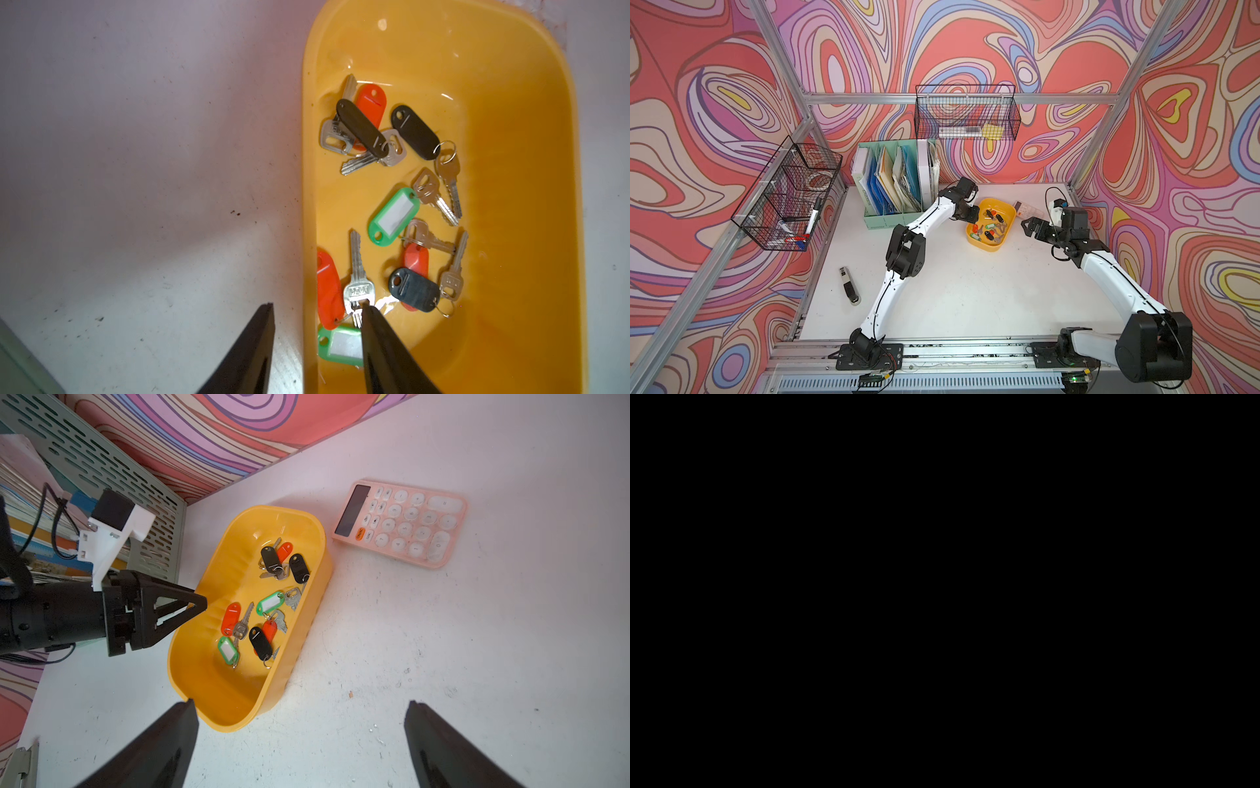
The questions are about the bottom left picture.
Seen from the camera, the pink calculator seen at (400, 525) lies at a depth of 26.3 cm.
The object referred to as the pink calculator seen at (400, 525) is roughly 13.9 cm long.
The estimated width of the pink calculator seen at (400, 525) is 8.7 cm.
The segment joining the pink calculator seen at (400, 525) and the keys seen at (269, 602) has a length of 20.1 cm.
